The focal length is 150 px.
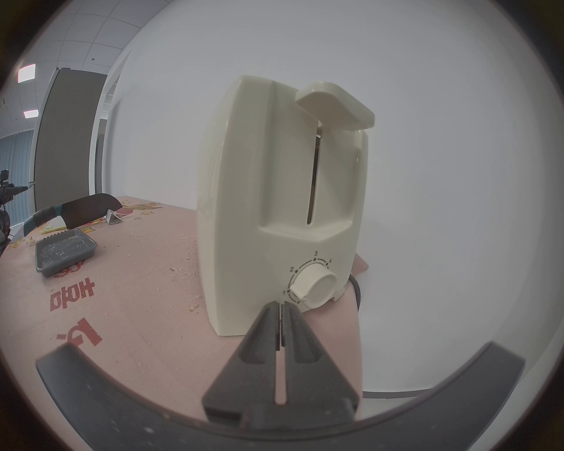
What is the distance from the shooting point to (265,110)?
0.211 feet

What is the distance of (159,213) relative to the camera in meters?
0.378

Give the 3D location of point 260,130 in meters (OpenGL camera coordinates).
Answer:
(-0.010, 0.045, -0.065)

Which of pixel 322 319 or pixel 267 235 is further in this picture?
pixel 322 319

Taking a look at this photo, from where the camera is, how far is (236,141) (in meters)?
0.062

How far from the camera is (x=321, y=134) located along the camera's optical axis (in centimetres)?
8.2

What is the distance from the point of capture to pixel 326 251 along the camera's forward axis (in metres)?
0.097

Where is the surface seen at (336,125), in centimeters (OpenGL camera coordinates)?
(3.1, 5.6, -7.5)

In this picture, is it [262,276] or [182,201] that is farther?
[182,201]

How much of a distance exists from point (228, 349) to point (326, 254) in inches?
3.63

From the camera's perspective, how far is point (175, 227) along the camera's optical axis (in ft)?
0.937

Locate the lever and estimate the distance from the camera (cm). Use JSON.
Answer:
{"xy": [335, 106], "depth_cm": 5.9}

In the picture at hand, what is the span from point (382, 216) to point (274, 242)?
0.990 feet

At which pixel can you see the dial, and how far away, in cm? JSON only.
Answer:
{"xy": [311, 284], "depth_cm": 8.7}

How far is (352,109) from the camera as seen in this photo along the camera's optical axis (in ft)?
0.201

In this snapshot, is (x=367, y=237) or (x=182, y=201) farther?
(x=182, y=201)

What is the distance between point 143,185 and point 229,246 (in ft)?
2.734

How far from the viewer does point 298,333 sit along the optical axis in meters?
0.059

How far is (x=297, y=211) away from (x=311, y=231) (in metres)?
0.016
